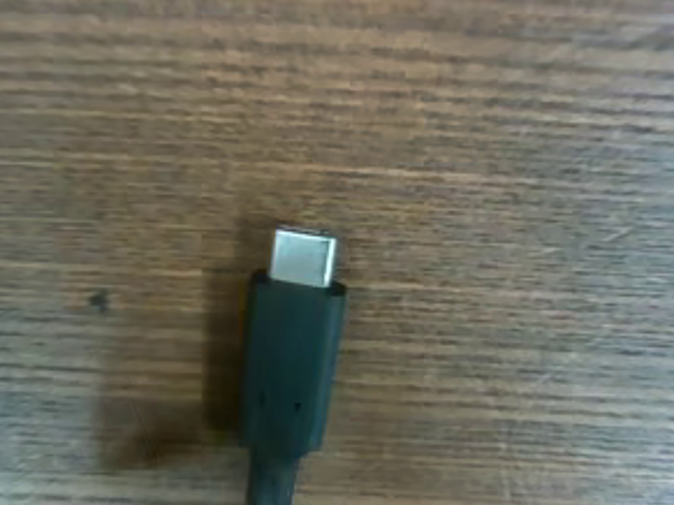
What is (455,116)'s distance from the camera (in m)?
0.10

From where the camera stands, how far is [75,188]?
0.305 feet

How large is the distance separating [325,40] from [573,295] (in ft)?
0.16

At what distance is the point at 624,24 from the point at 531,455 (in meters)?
0.06

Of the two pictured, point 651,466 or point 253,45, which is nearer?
point 253,45

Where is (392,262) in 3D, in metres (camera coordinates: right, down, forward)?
(0.007, 0.001, 0.103)

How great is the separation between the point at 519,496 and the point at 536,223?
4.1cm

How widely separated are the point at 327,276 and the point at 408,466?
0.03 m

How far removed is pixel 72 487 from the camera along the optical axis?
0.10m

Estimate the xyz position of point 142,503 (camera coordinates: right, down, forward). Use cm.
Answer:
(-2.9, 3.7, 10.6)

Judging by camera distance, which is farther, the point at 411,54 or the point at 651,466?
the point at 651,466

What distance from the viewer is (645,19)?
0.326 ft

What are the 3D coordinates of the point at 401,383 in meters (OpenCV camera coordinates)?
(0.009, 0.018, 0.108)

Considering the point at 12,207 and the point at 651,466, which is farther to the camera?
the point at 651,466

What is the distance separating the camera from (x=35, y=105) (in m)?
0.09

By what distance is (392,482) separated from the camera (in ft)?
0.37

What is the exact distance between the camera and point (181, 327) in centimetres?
10.0

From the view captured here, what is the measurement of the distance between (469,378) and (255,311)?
1.26 inches

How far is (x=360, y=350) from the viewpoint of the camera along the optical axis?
10.5 centimetres

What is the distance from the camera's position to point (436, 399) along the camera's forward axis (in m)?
0.11
